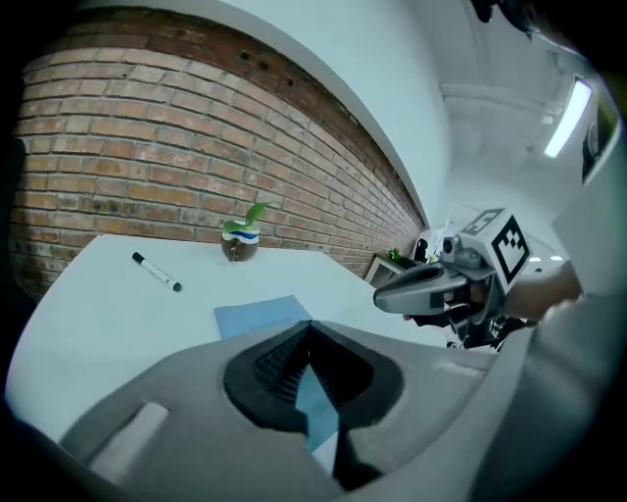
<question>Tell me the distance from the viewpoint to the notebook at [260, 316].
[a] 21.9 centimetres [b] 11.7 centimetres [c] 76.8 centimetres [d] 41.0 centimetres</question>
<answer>[a]</answer>
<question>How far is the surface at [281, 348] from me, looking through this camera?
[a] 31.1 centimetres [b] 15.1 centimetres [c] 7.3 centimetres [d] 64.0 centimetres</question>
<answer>[c]</answer>
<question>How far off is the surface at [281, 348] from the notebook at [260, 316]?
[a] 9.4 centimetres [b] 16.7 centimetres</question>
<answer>[b]</answer>
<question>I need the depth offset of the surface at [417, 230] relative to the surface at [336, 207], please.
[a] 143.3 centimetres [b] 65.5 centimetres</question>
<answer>[a]</answer>
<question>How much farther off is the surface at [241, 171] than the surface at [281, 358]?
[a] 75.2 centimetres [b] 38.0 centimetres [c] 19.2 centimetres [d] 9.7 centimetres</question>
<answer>[b]</answer>
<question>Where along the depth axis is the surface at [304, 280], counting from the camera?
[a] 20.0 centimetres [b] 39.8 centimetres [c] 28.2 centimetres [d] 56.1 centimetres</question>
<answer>[b]</answer>
